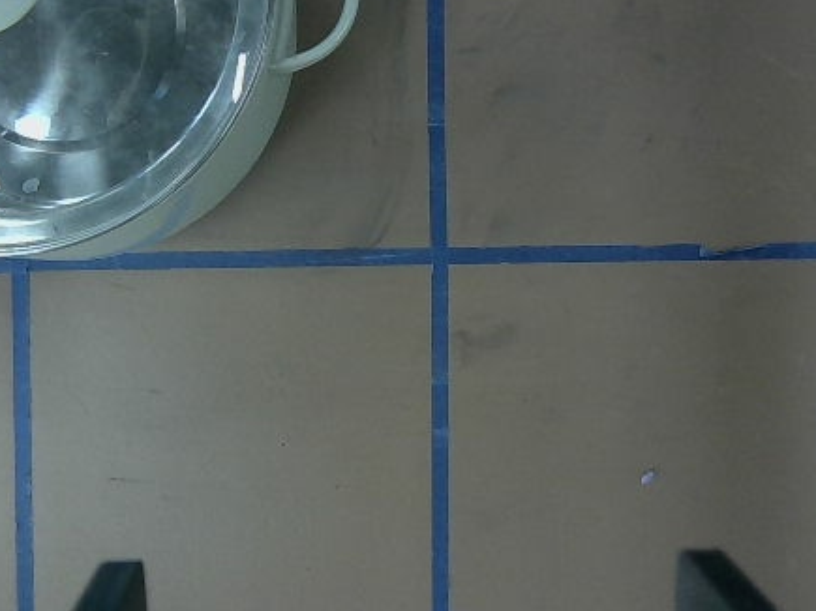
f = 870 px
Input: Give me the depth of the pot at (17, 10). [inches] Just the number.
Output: 13.2
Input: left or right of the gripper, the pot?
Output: left
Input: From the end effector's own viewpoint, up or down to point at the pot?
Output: up
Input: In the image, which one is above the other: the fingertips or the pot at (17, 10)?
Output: the pot at (17, 10)
